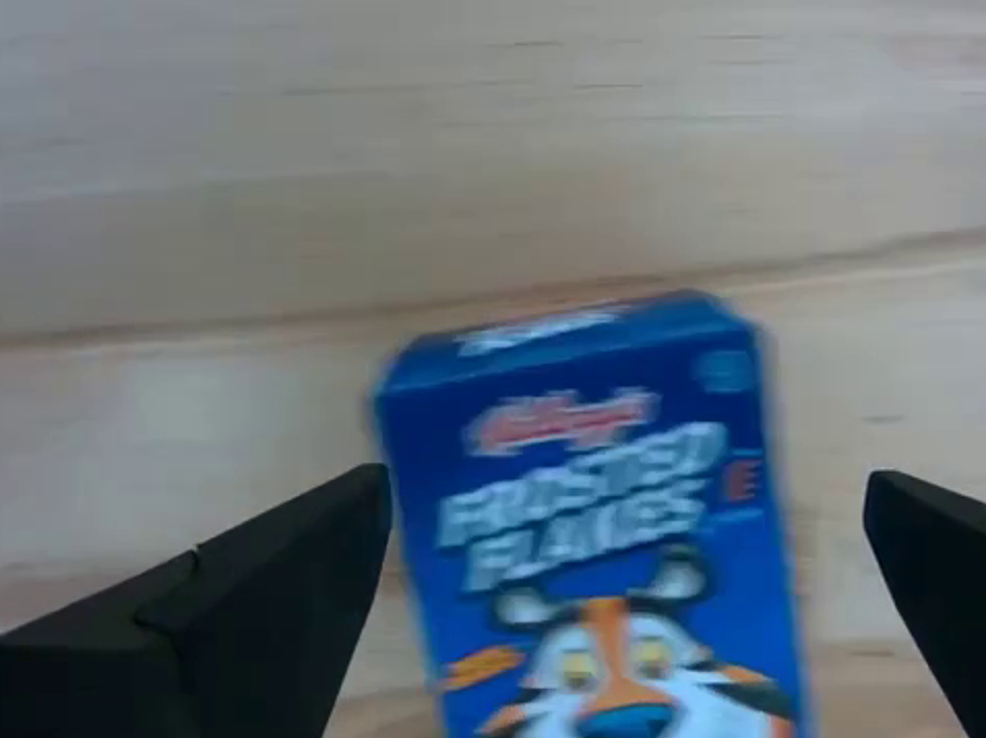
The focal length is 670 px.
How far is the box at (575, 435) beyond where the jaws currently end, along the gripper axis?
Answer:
1.5 centimeters.
